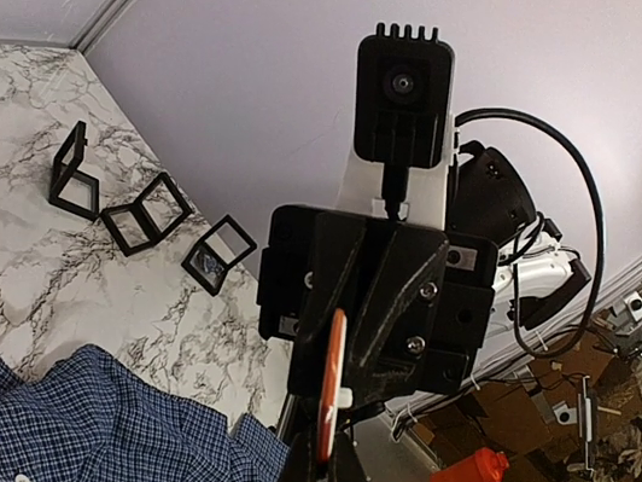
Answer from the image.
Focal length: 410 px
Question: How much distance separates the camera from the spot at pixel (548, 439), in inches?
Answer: 85.7 in.

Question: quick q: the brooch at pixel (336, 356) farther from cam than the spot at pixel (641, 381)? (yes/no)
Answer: No.

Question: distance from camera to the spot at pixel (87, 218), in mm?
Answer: 446 mm.

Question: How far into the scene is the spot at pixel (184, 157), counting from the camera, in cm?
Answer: 70.7 cm.

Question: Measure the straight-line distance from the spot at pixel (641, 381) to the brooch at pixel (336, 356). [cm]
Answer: 308.9 cm.

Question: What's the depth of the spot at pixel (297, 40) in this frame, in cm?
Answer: 62.0 cm.

